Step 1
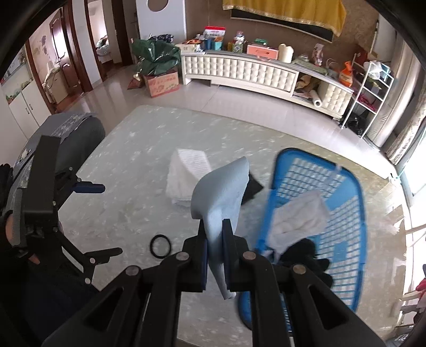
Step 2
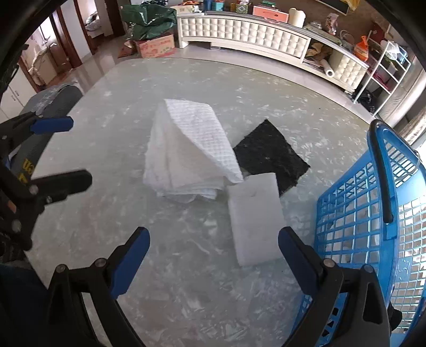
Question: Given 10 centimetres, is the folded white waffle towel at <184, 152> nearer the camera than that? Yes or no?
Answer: No.

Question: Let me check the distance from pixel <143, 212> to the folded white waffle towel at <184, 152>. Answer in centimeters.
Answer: 8.8 centimetres.

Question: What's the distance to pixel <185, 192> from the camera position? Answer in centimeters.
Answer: 16.8 centimetres.

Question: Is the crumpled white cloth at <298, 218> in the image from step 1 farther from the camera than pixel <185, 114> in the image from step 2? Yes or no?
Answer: Yes.

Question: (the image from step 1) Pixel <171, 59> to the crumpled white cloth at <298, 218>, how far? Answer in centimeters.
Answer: 161.7 centimetres.

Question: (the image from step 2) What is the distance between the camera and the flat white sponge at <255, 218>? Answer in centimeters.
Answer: 17.2 centimetres.

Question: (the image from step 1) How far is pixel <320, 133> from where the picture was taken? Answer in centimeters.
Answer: 113.7 centimetres.

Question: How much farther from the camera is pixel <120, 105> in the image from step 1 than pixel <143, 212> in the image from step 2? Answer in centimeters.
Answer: 121.4 centimetres.

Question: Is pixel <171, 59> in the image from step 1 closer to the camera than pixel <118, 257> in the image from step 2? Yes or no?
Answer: No.

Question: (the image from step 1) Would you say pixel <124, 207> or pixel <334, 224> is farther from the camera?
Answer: Pixel <124, 207>.

